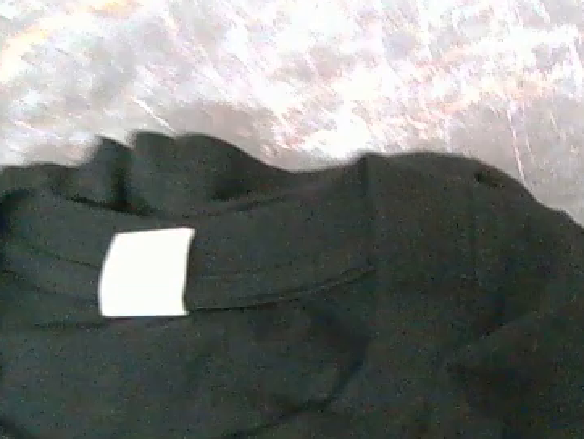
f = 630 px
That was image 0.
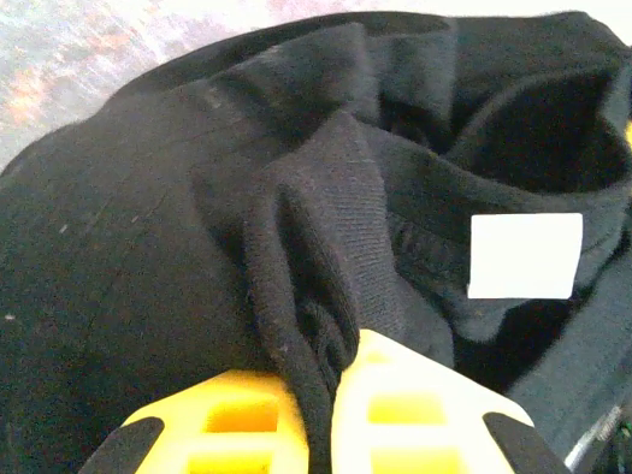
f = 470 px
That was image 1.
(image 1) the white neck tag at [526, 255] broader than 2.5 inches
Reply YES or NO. NO.
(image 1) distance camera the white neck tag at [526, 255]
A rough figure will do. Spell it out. Five inches.
